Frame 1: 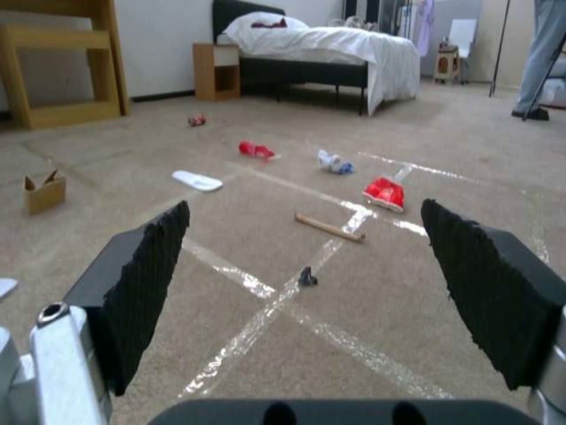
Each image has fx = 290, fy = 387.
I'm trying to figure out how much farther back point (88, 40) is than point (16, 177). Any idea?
83cm.

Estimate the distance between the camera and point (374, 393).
51cm.

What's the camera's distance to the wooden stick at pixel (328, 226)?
95cm.

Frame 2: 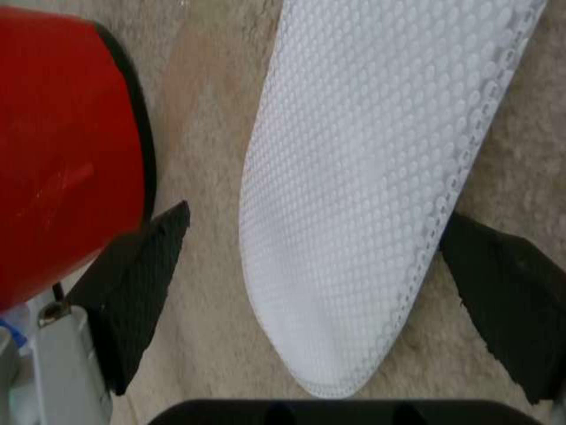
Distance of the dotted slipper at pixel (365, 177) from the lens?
12cm.

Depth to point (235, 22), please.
17cm.

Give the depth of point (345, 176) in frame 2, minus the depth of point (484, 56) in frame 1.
-534cm.

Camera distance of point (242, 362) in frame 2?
25cm.

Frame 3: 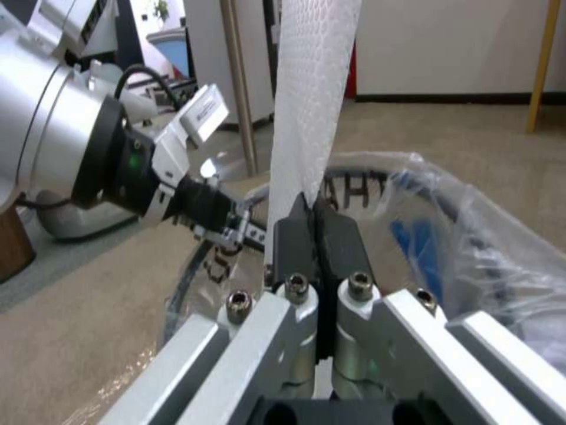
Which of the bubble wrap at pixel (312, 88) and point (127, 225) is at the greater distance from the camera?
Point (127, 225).

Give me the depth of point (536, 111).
129cm.

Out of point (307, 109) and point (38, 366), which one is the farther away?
Point (38, 366).

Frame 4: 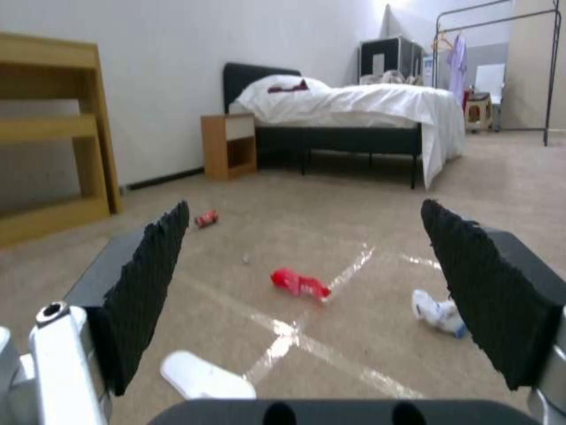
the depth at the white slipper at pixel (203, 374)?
69cm.

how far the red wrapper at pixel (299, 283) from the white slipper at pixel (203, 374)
39cm.

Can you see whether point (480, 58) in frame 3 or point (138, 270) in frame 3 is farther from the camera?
Point (480, 58) in frame 3.

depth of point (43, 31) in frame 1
190cm.

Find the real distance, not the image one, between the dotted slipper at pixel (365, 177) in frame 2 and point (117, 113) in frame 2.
23cm.

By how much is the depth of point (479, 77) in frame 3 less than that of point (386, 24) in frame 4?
464cm.

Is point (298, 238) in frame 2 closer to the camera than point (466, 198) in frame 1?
Yes.

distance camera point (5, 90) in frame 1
206cm.

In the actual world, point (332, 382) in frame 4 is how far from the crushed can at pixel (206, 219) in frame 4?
110cm.

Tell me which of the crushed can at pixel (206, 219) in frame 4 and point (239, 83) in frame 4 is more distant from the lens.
Point (239, 83) in frame 4.

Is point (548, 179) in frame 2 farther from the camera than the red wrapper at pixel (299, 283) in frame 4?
No.

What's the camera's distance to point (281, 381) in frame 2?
21cm.

